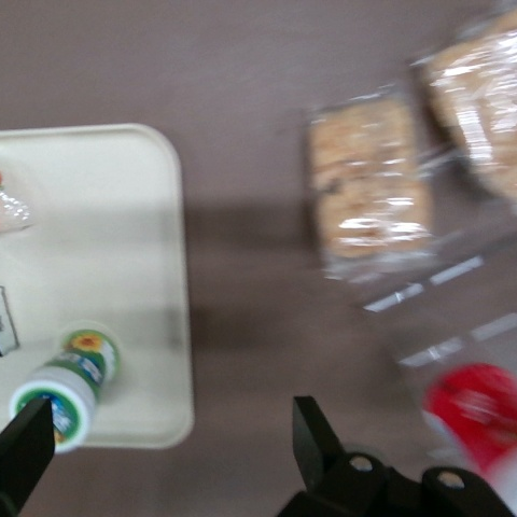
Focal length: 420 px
what in-plane offset gets the end effector aligned with the tray @ x=101, y=257 in the wrist cam view
Report lengths in mm.
=> left 71 mm, up 32 mm
Let me know the depth of the tray @ x=101, y=257. Report lengths in mm.
=> 329 mm
